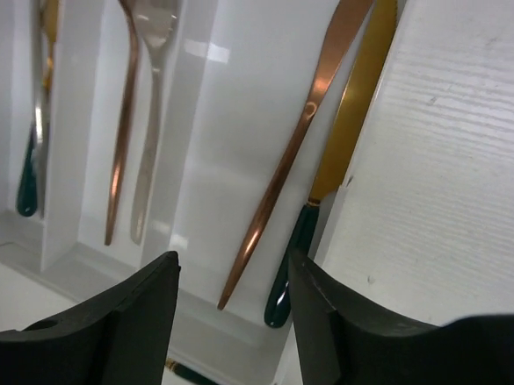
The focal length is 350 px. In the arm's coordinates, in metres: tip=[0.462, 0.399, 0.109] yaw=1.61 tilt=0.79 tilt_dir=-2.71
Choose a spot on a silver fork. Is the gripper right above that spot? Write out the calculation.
Silver fork: pixel (154, 15)
Spot straight below the gripper: (276, 227)
Gap right in the picture ≈ -0.067 m
Gap up in the picture ≈ 0.124 m
Picture right, in the arm's axes = (cos(yaw), sin(yaw)) = (cos(1.61), sin(1.61)) = (-0.039, 0.999)
Picture up, in the arm's axes = (-sin(yaw), cos(yaw)) = (-0.999, -0.039)
Move = gap right × picture right + gap up × picture up = -0.067 × (-0.039, 0.999) + 0.124 × (-0.999, -0.039) = (-0.121, -0.072) m
New position = tip + move = (0.462, 0.399) + (-0.121, -0.072) = (0.341, 0.327) m
Distance to move = √((-0.121)² + (-0.072)²) = 0.141 m
Lined up (within 0.02 m)? 0.141 ≥ 0.02, so no
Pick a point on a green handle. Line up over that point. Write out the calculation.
Green handle: pixel (277, 309)
Spot straight below the gripper: (276, 227)
Gap right in the picture ≈ 0.002 m
Gap up in the picture ≈ -0.050 m
Picture right, in the arm's axes = (cos(yaw), sin(yaw)) = (cos(1.61), sin(1.61)) = (-0.039, 0.999)
Picture up, in the arm's axes = (-sin(yaw), cos(yaw)) = (-0.999, -0.039)
Move = gap right × picture right + gap up × picture up = 0.002 × (-0.039, 0.999) + (-0.050) × (-0.999, -0.039) = (0.050, 0.004) m
New position = tip + move = (0.462, 0.399) + (0.050, 0.004) = (0.512, 0.403) m
Distance to move = √(0.050² + 0.004²) = 0.050 m
Already lined up (within 0.02 m)? 0.050 ≥ 0.02, so no
